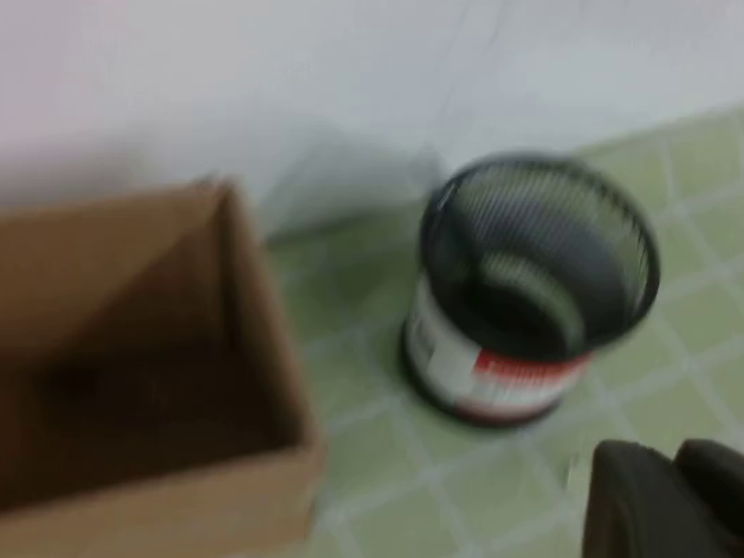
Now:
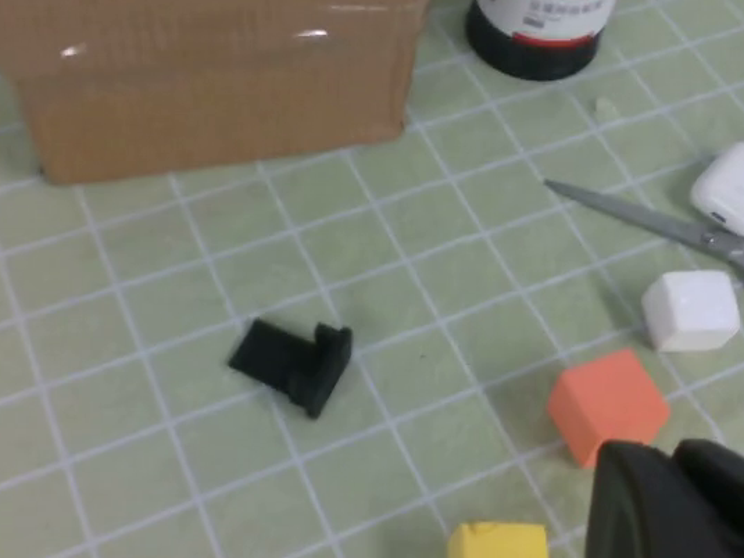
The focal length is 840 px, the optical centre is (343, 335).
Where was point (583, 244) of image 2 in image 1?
out of view
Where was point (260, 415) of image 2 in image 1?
out of view
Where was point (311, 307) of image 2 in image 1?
out of view
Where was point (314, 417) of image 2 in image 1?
out of view
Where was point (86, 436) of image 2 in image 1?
out of view
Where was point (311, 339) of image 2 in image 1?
out of view
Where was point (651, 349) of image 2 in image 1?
out of view
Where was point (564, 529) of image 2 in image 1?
out of view
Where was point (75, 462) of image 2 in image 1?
out of view
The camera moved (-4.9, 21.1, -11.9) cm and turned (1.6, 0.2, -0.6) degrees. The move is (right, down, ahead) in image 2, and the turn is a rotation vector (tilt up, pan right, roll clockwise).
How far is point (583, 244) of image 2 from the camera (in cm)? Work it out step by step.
In image 1: out of view, so can't triangulate
Depth ≈ 45.6 cm
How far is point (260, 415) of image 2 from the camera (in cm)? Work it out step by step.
In image 1: out of view, so can't triangulate
Depth ≈ 40.1 cm
